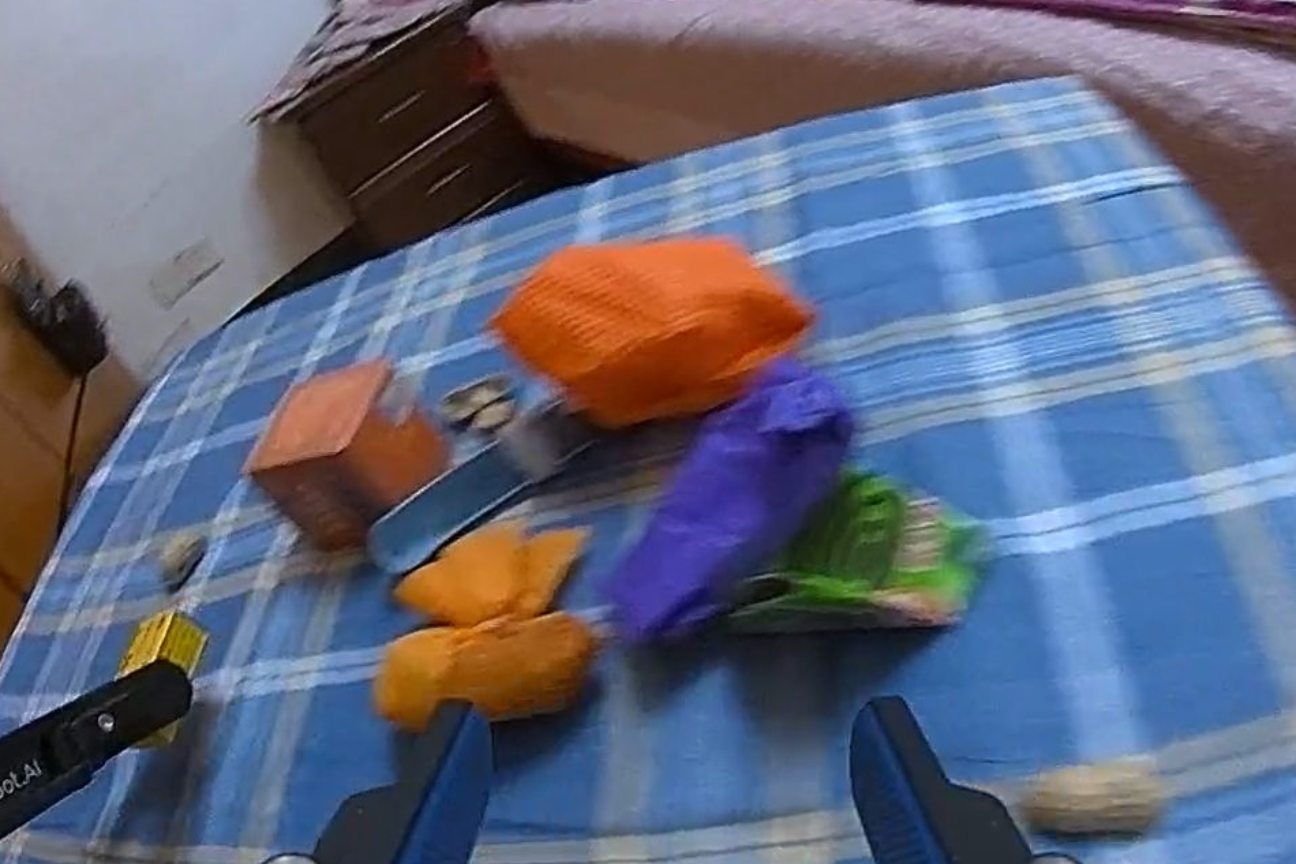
**Question:** If the robot finishes with the green packet at 869,546 and moves on to the orange wrapper, is its sideways motion in the image to the right or left?
1) left 2) right
**Answer:** 1) left

**Question:** Should I advise someone starting from the orange wrapper to search to the left in the image for the green packet at 869,546?
1) no 2) yes
**Answer:** 1) no

